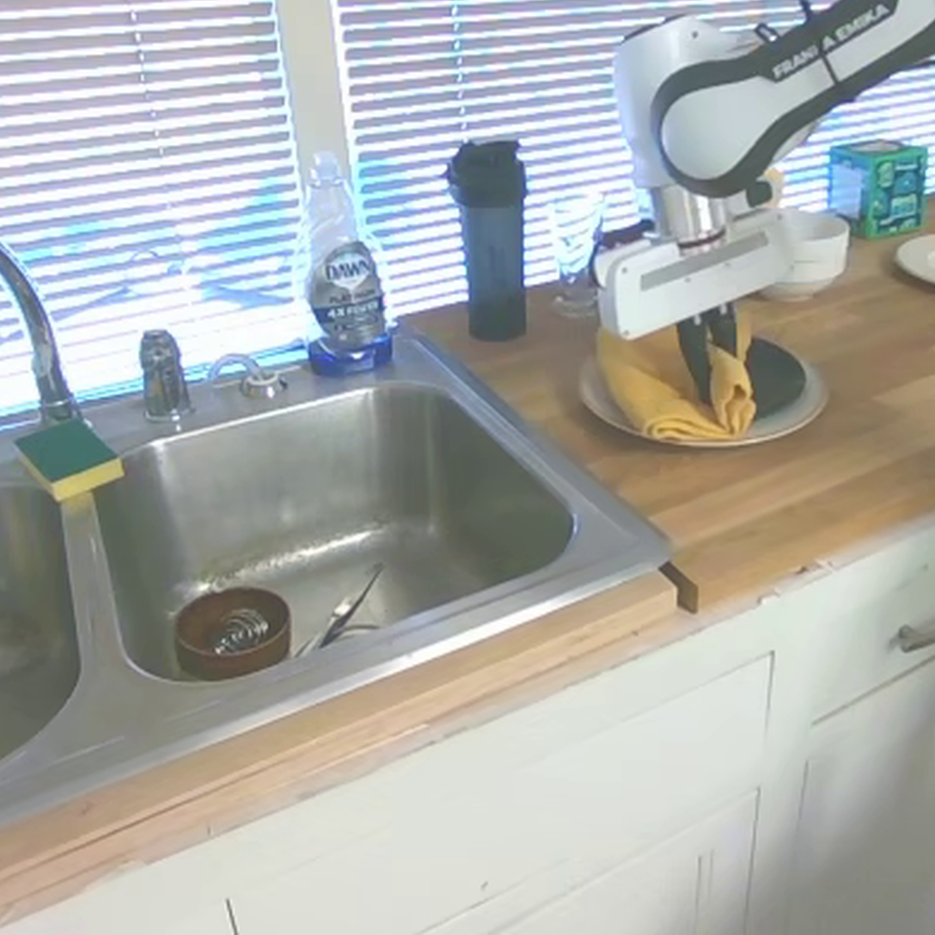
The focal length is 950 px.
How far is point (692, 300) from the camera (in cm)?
86.4
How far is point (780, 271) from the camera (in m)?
0.899
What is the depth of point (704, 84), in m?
0.677
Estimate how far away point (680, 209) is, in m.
0.818
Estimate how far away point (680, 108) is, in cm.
68.8
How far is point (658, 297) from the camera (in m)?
0.849
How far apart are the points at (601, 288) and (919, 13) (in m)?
0.349
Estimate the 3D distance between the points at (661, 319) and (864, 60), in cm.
29.9
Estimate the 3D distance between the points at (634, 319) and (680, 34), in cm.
24.2
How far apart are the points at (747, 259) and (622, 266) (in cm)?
13.2
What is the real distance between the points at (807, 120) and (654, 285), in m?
0.228
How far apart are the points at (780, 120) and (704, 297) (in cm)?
23.4
